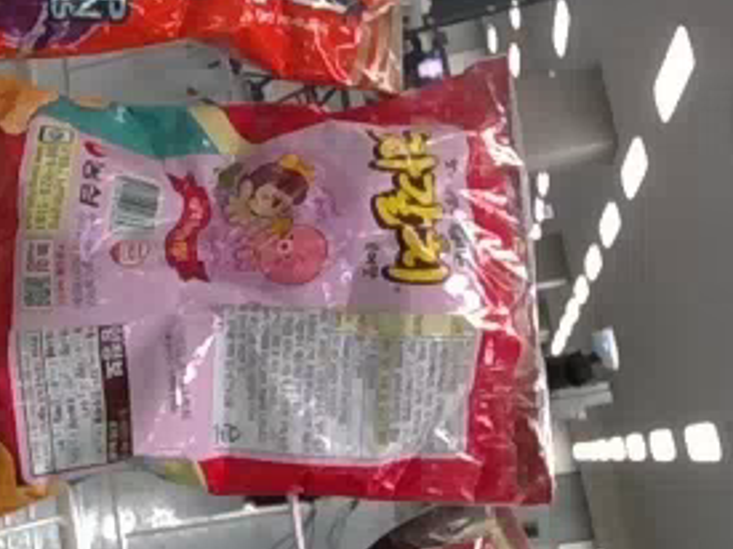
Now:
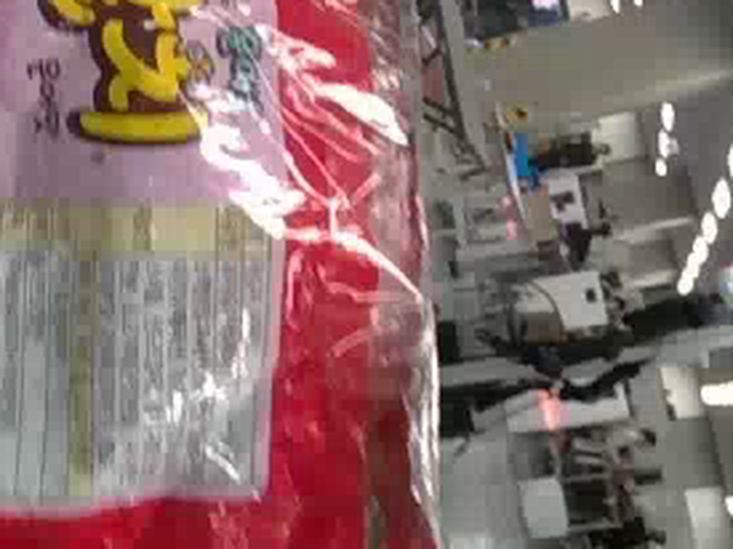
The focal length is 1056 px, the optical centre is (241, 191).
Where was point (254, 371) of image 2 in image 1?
[463, 394]
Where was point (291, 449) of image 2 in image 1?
[478, 432]
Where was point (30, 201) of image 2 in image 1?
[356, 309]
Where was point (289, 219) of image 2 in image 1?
[483, 319]
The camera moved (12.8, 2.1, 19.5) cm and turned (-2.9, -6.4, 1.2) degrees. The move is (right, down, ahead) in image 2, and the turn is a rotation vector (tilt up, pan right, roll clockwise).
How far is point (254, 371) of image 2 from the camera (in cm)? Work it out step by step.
Match in image 1: (463, 394)
Lens distortion: small
With the camera's turn undone = (463, 394) rotated by (2.9, 6.4, -1.2) degrees = (591, 338)
Shift in x = 591 − 254 = 337 px
Pixels from centre = 591 − 241 = 350 px
Depth = (focal length × move right − pixels from centre × move ahead) / shift = (1056 × 12.8 − 350 × 19.5) / 337 = (13516.8 − 6825) / 337 = 6691.8 / 337 = 19.9 cm
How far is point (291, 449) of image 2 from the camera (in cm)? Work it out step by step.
Match in image 1: (478, 432)
Lens distortion: small
With the camera's turn undone = (478, 432) rotated by (2.9, 6.4, -1.2) degrees = (607, 377)
Shift in x = 607 − 291 = 316 px
Pixels from centre = 607 − 241 = 366 px
Depth = (focal length × move right − pixels from centre × move ahead) / shift = (1056 × 12.8 − 366 × 19.5) / 316 = (13516.8 − 7137) / 316 = 6379.8 / 316 = 20.2 cm
